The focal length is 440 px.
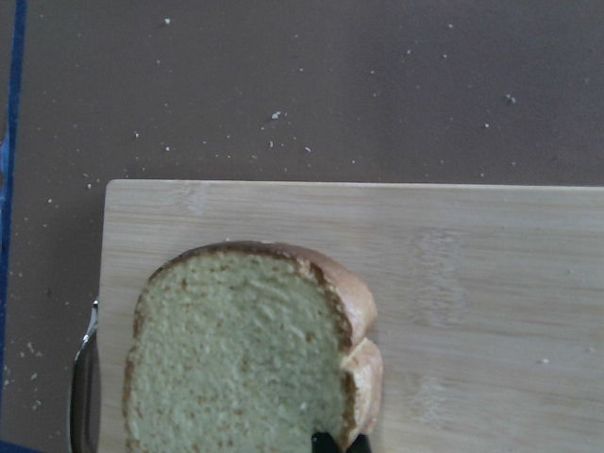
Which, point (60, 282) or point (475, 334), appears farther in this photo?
point (60, 282)

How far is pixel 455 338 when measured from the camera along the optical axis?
165mm

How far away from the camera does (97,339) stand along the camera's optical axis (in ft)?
0.72

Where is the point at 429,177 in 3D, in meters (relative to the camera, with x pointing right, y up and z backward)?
(0.054, 0.020, -0.186)

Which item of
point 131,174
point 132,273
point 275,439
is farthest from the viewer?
point 131,174

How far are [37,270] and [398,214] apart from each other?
0.693ft

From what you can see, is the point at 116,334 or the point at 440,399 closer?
the point at 440,399

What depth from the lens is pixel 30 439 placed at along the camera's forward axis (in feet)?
0.82

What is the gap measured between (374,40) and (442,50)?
0.03 m

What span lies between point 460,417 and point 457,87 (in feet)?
0.43

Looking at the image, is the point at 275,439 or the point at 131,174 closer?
the point at 275,439

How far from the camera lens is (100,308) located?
0.716ft

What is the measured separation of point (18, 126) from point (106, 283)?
125mm

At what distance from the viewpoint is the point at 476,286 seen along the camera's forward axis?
0.538 feet

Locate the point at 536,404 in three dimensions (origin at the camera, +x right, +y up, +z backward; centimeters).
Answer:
(8.4, -6.4, -15.6)

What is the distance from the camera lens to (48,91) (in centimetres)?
25.8

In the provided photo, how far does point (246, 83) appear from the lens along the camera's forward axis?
216 mm

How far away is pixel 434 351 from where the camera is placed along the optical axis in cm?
16.7

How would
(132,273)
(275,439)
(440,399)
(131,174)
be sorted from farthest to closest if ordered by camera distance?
(131,174) > (132,273) > (440,399) > (275,439)

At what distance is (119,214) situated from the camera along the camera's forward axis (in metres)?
0.22

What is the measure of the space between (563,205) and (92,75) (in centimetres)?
24.5

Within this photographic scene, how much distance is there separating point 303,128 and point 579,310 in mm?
134

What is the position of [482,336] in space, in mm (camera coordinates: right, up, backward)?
(67, -41, -162)
